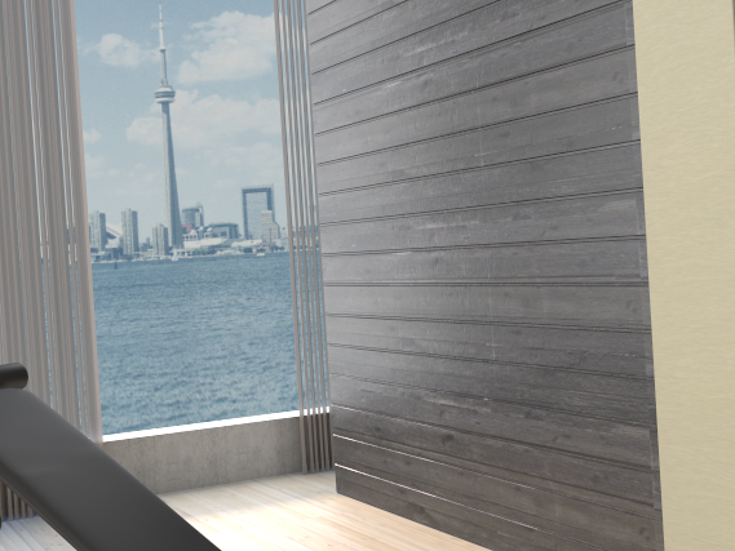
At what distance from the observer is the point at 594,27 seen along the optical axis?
10.4 ft

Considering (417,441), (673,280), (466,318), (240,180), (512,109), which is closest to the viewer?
(673,280)

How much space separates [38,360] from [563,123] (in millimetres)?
2545

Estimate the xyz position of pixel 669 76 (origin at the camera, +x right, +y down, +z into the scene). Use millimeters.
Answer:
(440, -290, 1673)

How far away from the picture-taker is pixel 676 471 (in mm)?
1718

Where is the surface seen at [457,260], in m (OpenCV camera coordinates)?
(0.31, -0.05, 3.87)

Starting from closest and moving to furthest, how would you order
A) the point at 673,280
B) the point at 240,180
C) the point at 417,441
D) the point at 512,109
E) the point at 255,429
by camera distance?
the point at 673,280 < the point at 512,109 < the point at 417,441 < the point at 255,429 < the point at 240,180

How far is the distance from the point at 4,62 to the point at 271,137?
29.6 m

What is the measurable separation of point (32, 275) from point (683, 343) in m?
3.59

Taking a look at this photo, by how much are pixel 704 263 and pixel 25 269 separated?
363 cm

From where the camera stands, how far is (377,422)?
14.7 feet

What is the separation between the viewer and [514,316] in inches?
142

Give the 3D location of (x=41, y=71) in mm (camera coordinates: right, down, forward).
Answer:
(-1366, -856, 4778)

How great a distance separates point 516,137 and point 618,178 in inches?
19.4

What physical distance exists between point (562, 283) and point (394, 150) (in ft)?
3.51

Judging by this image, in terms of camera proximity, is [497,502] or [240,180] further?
[240,180]

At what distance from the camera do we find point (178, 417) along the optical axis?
3443 centimetres

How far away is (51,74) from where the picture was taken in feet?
15.6

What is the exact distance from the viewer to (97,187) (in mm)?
34357

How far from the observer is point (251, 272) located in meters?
34.2

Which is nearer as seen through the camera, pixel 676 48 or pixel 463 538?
pixel 676 48

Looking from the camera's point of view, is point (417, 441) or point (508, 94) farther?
point (417, 441)

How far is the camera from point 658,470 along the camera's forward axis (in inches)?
120
